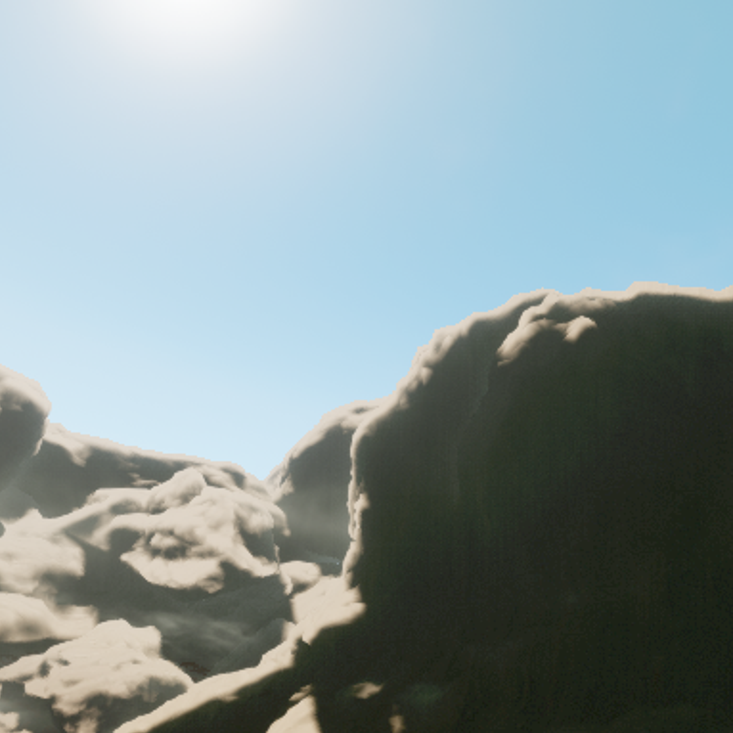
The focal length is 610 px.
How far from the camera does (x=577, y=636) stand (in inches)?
1168

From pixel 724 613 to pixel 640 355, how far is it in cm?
1247

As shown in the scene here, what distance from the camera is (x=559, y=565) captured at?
1228 inches

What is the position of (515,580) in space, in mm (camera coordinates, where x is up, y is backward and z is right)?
(-11558, -32833, 8112)

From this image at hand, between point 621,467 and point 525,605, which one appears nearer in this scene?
point 621,467

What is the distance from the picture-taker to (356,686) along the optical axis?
2902cm

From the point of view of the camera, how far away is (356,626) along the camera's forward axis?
31873 mm

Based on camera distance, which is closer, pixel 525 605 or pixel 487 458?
pixel 487 458

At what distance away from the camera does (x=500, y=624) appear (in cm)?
3286

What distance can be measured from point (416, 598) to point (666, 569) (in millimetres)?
12646

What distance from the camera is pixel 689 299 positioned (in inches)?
1266

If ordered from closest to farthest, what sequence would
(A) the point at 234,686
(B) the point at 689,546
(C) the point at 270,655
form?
(B) the point at 689,546
(A) the point at 234,686
(C) the point at 270,655

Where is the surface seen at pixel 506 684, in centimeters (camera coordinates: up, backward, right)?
(-1526, -2936, 678)

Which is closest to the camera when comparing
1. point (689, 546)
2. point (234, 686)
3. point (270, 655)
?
point (689, 546)

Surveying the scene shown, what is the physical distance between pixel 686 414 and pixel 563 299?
844 centimetres

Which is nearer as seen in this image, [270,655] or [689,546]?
[689,546]

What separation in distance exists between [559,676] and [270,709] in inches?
565

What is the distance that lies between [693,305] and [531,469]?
12598mm

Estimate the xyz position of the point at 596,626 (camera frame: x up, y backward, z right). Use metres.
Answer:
(-12.79, -29.85, 11.33)

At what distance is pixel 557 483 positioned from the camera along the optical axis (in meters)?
30.4

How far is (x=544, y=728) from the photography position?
27471mm

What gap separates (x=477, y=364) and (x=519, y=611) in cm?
1360

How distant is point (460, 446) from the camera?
1253 inches
